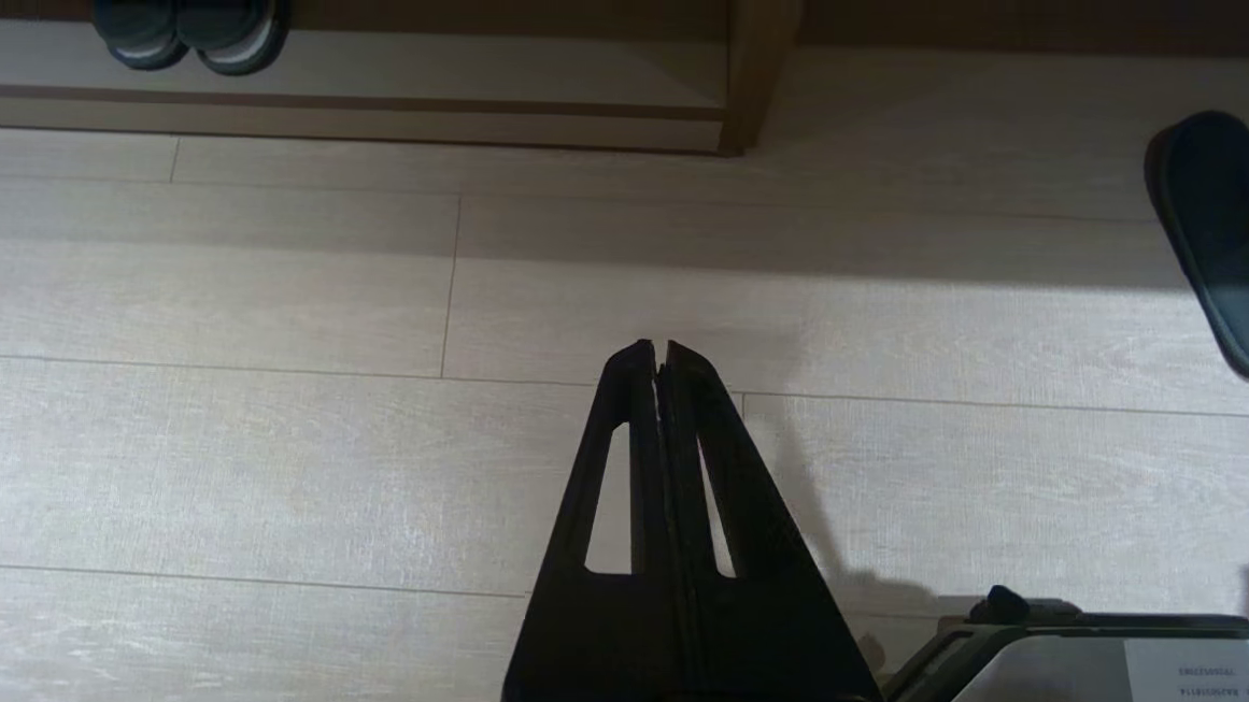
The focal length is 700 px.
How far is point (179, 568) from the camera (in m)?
0.635
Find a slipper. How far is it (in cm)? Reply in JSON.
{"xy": [1212, 165], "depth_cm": 67.3}
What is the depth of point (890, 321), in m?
0.674
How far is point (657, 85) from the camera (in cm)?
65.3
